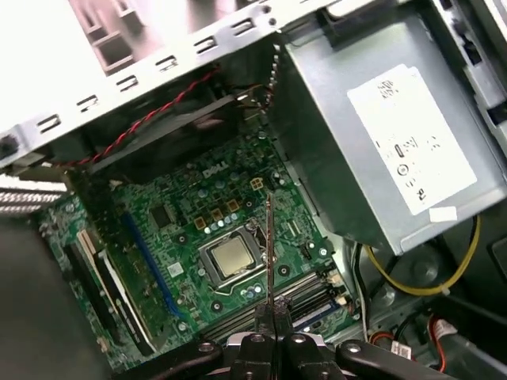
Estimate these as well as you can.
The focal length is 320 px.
> Along its longest axis, how long is the white label? Round it.
8 cm
> What width must the gripper clear to close on the white label? Round it.
4 cm
> How far from the camera would you say the white label is? Round it.
18 cm
> How far is the white logo located at (213,168) from the green motherboard located at (186,201)? Round it.
4 cm
> What is the Euclidean distance between the white label located at (412,138) and the grey power supply located at (333,151)? Round it.
4 cm
